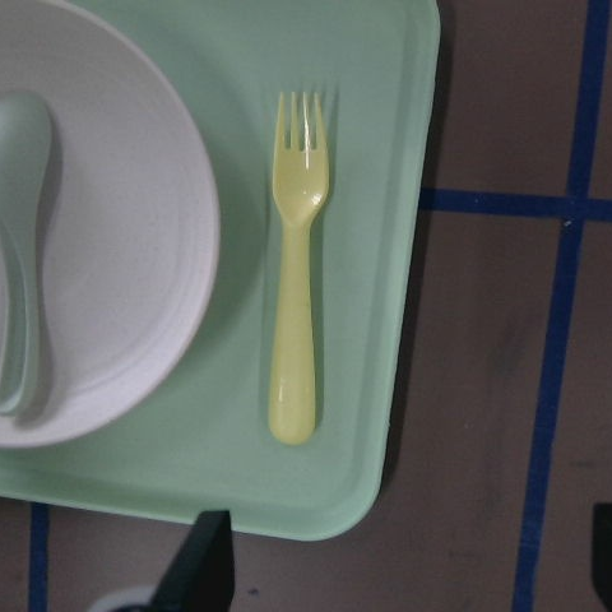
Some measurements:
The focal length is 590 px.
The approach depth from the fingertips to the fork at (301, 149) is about 4.6 inches.
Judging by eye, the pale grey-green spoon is 10.2 inches from the camera.
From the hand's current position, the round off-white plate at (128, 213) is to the left.
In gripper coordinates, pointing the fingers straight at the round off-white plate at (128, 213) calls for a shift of 4.8 inches to the left and 3.5 inches up.
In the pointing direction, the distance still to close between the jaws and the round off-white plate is 4.8 inches.
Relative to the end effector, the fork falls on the left.
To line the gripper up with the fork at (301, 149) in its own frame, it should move 1.6 inches to the left and 4.6 inches up.
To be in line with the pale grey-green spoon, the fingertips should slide 6.6 inches to the left.
